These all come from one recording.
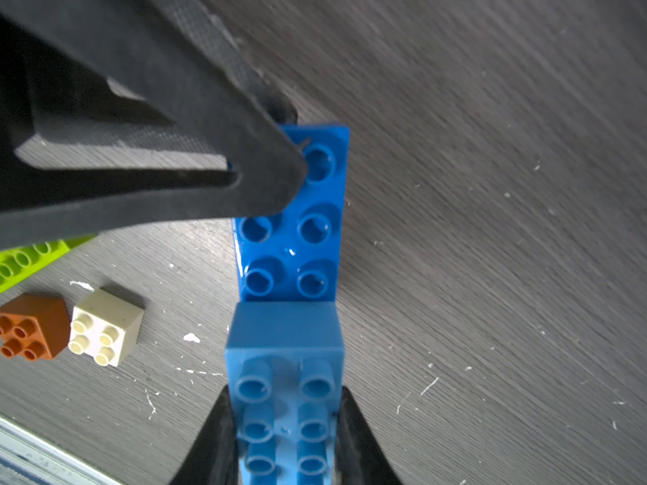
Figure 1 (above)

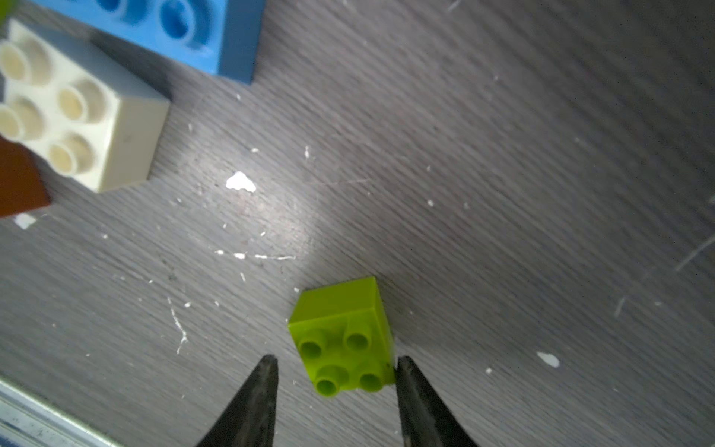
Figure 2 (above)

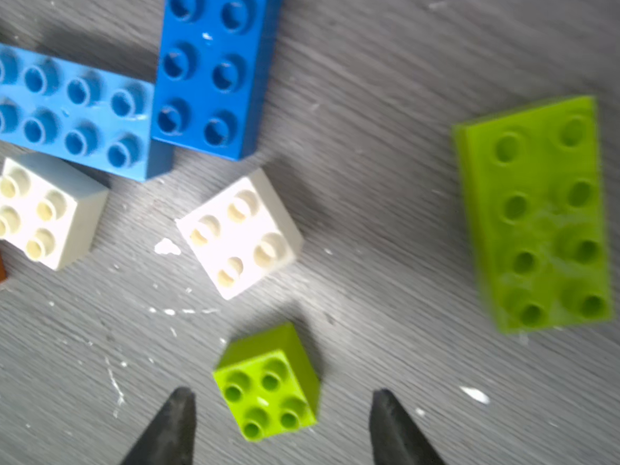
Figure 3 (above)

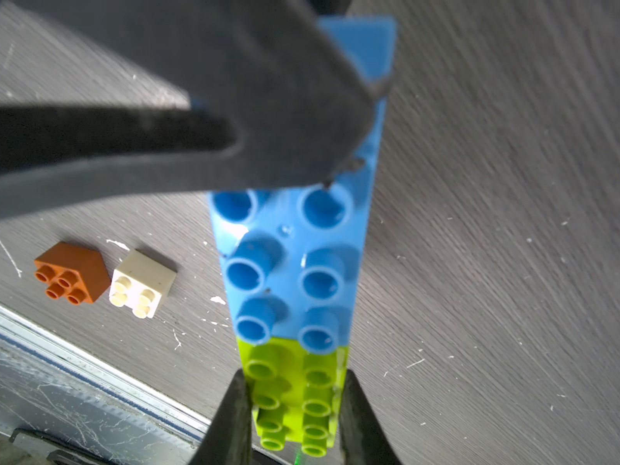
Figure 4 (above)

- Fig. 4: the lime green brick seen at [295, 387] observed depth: 82 millimetres.
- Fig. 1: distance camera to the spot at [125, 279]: 155 millimetres.
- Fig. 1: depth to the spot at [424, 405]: 178 millimetres.
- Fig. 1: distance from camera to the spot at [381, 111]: 118 millimetres.
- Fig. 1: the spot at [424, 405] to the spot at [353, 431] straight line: 126 millimetres.
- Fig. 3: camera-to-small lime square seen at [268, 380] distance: 134 millimetres.
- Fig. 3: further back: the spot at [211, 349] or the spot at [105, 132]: The spot at [211, 349].
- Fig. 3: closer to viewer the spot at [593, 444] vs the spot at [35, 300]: The spot at [593, 444].
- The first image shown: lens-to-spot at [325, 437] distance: 74 millimetres.
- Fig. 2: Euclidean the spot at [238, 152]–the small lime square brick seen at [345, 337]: 68 millimetres.
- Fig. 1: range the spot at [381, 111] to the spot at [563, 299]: 127 millimetres.
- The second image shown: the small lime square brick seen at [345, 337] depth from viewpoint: 80 millimetres.
